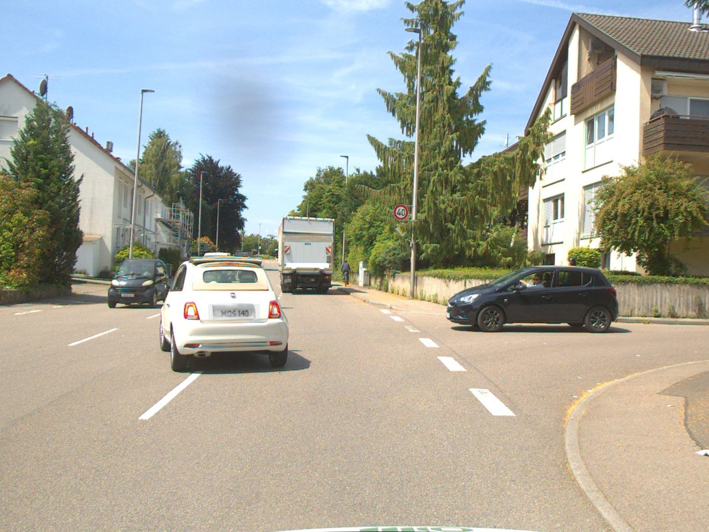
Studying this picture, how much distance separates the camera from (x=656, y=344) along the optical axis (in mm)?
13926

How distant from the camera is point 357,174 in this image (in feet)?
209

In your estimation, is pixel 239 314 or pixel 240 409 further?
pixel 239 314

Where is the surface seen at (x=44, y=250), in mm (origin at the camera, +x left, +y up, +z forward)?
(10595, 503, 24812)

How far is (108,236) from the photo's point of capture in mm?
42861

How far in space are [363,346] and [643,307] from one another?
382 inches

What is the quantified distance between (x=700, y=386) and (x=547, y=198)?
88.5ft

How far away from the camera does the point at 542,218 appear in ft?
115

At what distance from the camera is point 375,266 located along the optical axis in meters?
40.4

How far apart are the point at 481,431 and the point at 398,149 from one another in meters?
28.6

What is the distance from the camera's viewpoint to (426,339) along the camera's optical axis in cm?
1457

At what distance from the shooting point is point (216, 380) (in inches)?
369

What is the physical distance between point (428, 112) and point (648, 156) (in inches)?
403

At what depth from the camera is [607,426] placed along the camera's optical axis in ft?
21.7

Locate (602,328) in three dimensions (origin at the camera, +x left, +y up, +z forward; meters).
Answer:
(-5.71, -1.37, 16.33)

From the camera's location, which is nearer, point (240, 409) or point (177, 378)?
point (240, 409)

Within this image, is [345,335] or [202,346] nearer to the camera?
[202,346]

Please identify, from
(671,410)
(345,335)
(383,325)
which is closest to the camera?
(671,410)

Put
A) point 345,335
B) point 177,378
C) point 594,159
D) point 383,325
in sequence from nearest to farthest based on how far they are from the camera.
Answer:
point 177,378 → point 345,335 → point 383,325 → point 594,159

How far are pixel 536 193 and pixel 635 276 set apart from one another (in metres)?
13.5

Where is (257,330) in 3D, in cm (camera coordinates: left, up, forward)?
(132, -85, 981)

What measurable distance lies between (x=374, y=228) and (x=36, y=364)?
31.7 m

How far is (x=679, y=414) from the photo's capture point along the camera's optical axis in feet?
23.0
